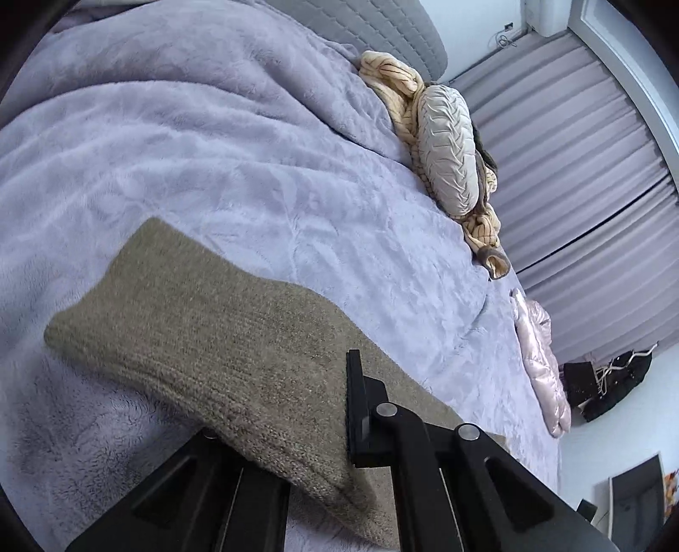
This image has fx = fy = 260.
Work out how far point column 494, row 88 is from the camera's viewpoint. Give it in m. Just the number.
1.195
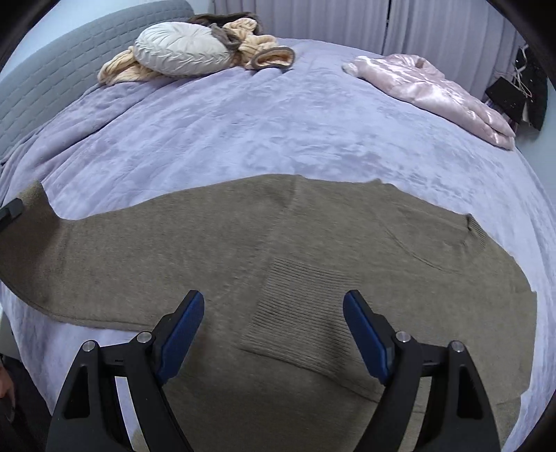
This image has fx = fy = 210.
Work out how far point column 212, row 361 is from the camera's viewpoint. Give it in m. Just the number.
0.129
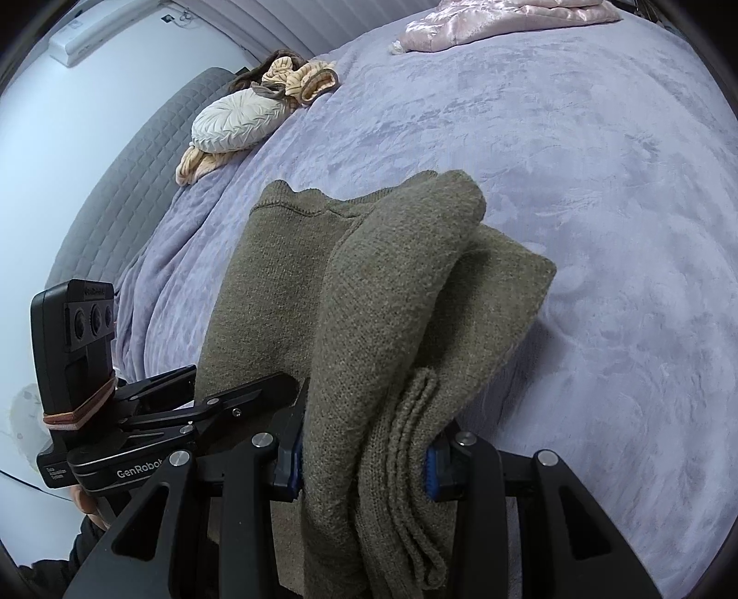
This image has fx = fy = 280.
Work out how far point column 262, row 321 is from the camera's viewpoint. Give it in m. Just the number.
0.165
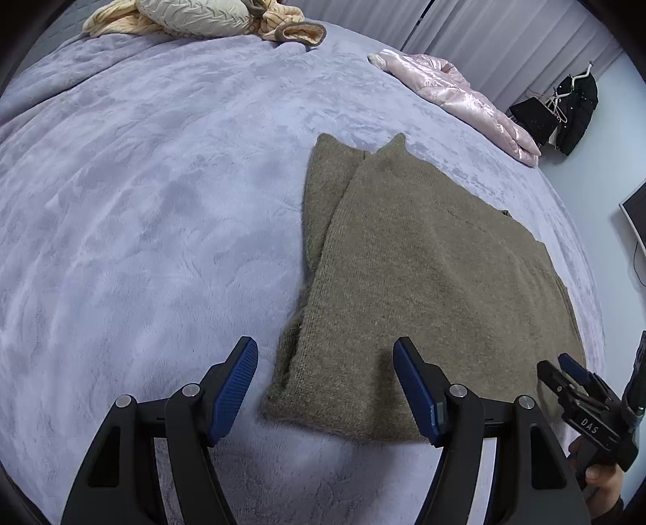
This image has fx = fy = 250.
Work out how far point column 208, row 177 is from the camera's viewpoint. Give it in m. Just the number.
0.156
